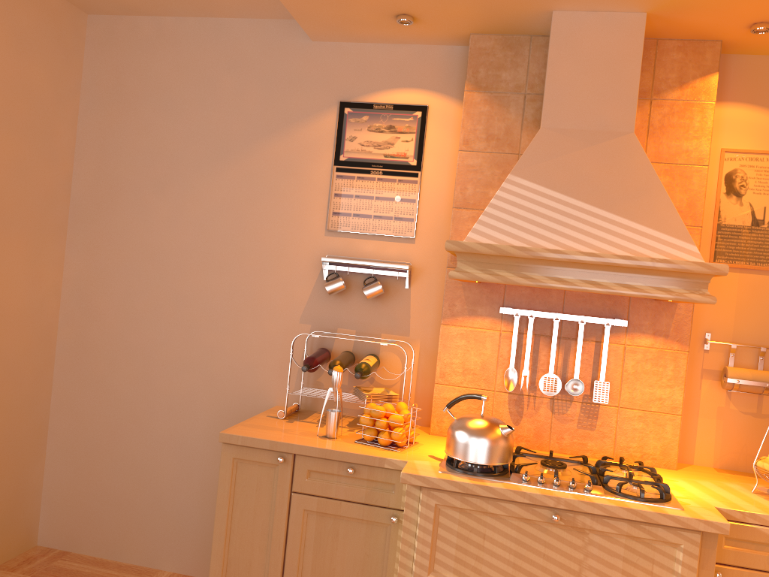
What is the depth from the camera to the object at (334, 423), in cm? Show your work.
Opposite edges: (334, 408), (333, 438)
Physical span across the view: about 11.9 cm
Apparent span = sqrt((334 - 333)^2 + (438 - 408)^2) = 30 px
Focal length: about 670 px
Depth = focal length * physical span / apparent span = 670 * 11.9 / 30 = 265.8 cm
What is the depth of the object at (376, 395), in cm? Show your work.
Opposite edges: (352, 393), (399, 395)
Physical span across the view: about 20.3 cm
Apparent span = sqrt((399 - 352)^2 + (395 - 393)^2) = 47 px
Depth = focal length * physical span / apparent span = 670 * 20.3 / 47 = 289.4 cm
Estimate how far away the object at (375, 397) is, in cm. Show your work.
Opposite edges: (354, 394), (398, 399)
Physical span across the view: about 19.4 cm
Apparent span = sqrt((398 - 354)^2 + (399 - 394)^2) = 44 px
Depth = focal length * physical span / apparent span = 670 * 19.4 / 44 = 295.4 cm
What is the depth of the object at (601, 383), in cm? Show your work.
Opposite edges: (605, 324), (600, 403)
Physical span across the view: about 31.9 cm
Apparent span = sqrt((605 - 600)^2 + (403 - 324)^2) = 79 px
Depth = focal length * physical span / apparent span = 670 * 31.9 / 79 = 270.5 cm
